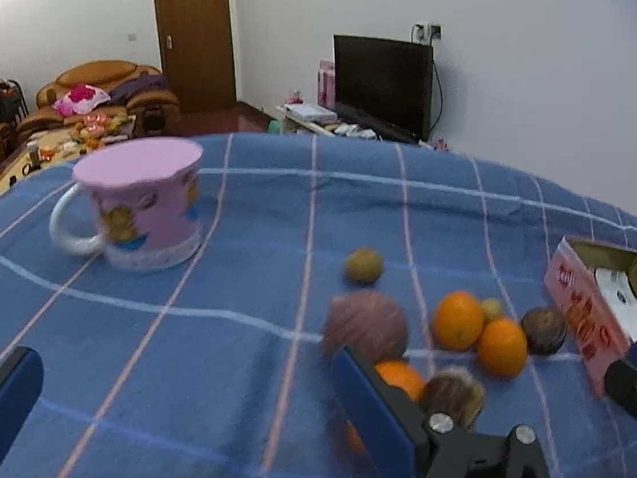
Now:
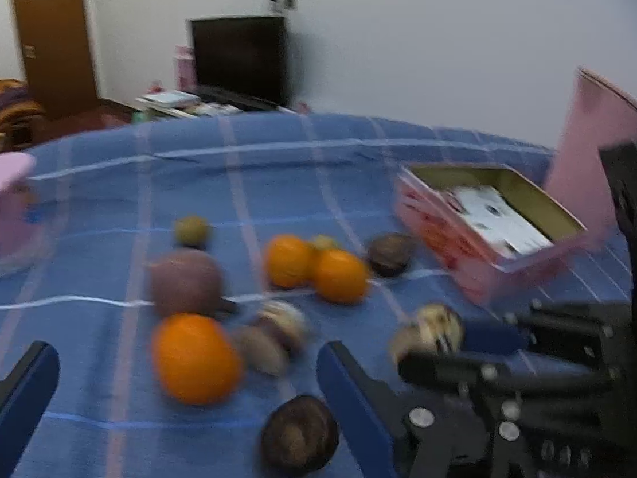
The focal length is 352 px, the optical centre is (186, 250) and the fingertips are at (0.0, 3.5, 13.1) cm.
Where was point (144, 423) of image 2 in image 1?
[299, 476]
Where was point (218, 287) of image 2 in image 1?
[403, 338]
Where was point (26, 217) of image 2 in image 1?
[188, 213]
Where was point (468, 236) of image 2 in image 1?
[609, 324]
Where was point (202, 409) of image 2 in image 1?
[362, 471]
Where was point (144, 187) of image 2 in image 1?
[307, 205]
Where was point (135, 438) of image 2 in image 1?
out of view
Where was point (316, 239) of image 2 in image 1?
[486, 302]
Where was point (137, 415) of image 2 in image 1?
[292, 466]
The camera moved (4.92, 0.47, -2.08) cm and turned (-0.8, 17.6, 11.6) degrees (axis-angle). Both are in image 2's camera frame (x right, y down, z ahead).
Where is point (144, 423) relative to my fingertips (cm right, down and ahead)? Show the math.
Match in image 1: (299, 476)
Lens distortion: too large to triangulate
Depth ≈ 16.6 cm
Right of the camera ≈ -2.2 cm
Down from the camera ≈ 9.0 cm
Offset = (right, down, depth) - fingertips = (-2.2, 9.0, 16.6) - (0.0, 3.5, 13.1) = (-2.2, 5.5, 3.5) cm
Would closing now pinch that exact spot? no
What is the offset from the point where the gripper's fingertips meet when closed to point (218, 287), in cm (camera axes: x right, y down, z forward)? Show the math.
Match in image 1: (403, 338)
Lens distortion: too large to triangulate
Depth ≈ 19.9 cm
Right of the camera = (x - centre x) × depth / focal length = (218 - 186) × 19.9 / 352 = 1.8 cm
Down from the camera = (y - centre y) × depth / focal length = (287 - 250) × 19.9 / 352 = 2.1 cm
Offset = (right, down, depth) - fingertips = (1.8, 2.1, 19.9) - (0.0, 3.5, 13.1) = (1.8, -1.4, 6.8) cm
Would closing now pinch that exact spot? no
